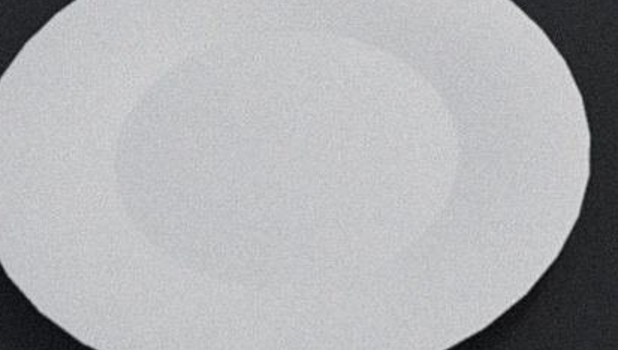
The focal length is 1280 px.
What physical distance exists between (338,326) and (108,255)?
9.5cm

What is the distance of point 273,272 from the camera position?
1.633ft

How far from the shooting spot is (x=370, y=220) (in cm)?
51.3

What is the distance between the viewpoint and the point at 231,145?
0.541 meters

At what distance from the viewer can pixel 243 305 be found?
0.484 metres

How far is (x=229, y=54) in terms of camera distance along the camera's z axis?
22.72 inches

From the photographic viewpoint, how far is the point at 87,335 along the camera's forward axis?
1.527ft

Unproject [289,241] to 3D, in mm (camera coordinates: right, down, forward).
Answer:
(-8, 26, 507)

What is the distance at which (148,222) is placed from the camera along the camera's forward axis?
51.6cm

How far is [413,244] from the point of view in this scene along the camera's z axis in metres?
0.503

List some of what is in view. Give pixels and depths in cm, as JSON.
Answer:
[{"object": "plate", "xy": [282, 162], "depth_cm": 53.4}]

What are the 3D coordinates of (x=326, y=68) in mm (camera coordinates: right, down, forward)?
(8, -48, 570)
